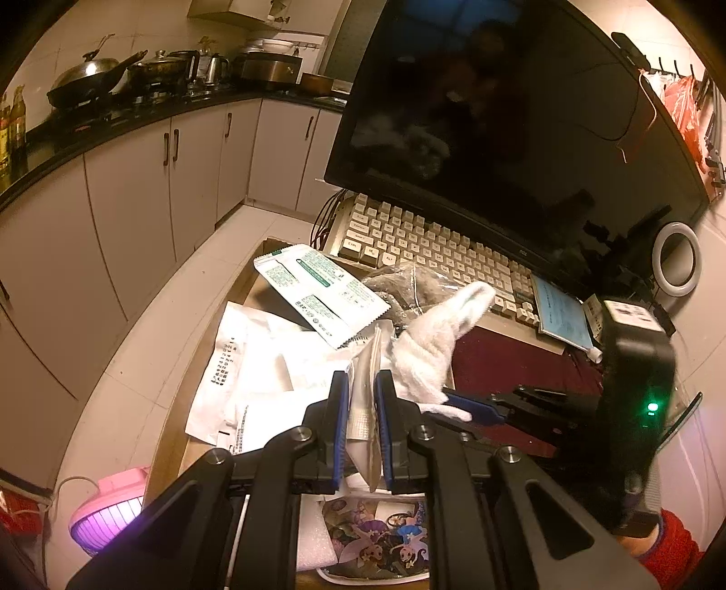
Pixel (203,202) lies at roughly 113 centimetres from the camera.
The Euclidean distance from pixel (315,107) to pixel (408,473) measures 162 centimetres.
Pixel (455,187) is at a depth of 38 centimetres.
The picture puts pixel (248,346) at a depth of 20 centimetres.
